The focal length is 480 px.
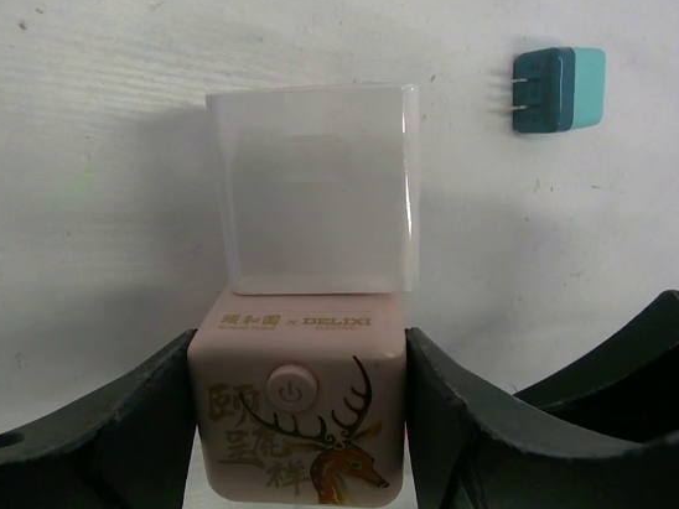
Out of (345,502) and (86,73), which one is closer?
(345,502)

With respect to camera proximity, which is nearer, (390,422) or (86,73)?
(390,422)

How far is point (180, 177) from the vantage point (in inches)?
6.73

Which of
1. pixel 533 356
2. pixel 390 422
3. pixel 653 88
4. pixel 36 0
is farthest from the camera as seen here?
pixel 653 88

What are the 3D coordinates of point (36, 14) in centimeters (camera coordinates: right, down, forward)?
(-9.0, -7.1, 14.0)

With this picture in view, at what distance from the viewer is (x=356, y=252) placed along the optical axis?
13.0 centimetres

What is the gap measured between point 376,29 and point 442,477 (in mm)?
176

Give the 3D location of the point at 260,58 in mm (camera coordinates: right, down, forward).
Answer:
(-29, -73, 179)

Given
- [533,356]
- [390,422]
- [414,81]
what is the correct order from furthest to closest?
[533,356] > [414,81] > [390,422]

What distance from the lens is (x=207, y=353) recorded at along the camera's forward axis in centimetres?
11.4

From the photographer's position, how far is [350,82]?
0.20m

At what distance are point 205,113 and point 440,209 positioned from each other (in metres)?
0.12

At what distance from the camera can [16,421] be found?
15.6cm

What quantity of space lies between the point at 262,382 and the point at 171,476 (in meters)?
0.03

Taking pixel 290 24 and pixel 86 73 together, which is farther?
pixel 290 24

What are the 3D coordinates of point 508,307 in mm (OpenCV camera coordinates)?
(100, 32, 288)

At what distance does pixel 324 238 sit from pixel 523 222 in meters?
0.19

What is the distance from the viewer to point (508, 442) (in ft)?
0.22

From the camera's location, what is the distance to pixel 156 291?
0.17 metres

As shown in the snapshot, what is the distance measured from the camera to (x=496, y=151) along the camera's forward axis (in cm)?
25.8

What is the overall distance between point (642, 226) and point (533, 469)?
0.36 meters

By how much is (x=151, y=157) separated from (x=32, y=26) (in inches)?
1.96

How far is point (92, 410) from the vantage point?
3.37 inches
